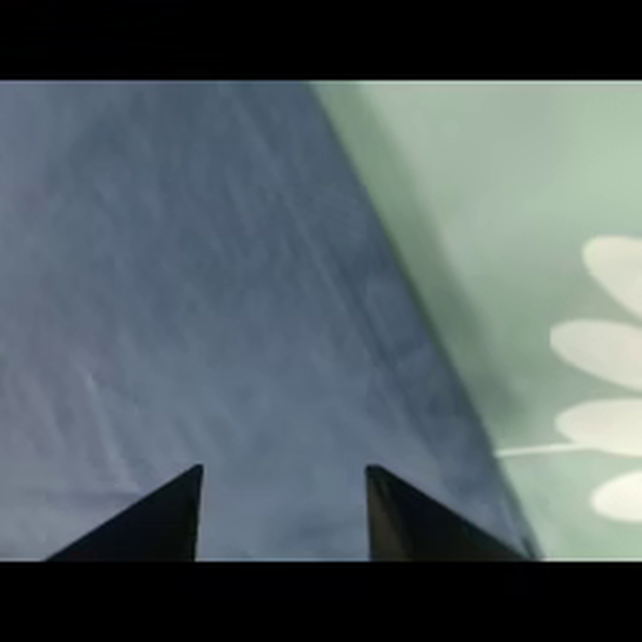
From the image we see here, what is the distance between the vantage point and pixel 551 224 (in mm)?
141

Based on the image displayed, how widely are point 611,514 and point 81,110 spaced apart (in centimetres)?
19.0

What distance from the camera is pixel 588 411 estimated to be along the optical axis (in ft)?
0.51

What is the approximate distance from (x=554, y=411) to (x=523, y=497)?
1.17 inches

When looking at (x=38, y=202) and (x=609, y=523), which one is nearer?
(x=609, y=523)

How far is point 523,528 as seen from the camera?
18.1cm

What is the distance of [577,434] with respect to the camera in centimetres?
16.0

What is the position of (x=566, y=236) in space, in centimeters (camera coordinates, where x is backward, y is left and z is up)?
(-14.0, -6.1, 2.6)

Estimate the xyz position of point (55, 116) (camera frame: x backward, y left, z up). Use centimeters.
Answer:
(-21.3, 7.2, 7.8)

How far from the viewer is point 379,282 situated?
172 mm

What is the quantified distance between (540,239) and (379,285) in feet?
0.14

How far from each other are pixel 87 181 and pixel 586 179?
0.15 metres

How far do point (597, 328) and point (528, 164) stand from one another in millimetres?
39

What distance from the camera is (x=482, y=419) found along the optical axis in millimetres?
173

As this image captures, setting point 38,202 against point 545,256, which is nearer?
point 545,256

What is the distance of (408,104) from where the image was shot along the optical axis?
14.8cm

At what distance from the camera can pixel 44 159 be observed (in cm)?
22.5

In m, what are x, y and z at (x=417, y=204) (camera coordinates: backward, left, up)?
(-0.158, -0.033, 0.037)

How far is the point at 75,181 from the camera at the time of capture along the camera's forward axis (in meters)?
0.22

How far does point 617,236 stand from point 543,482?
2.69 inches
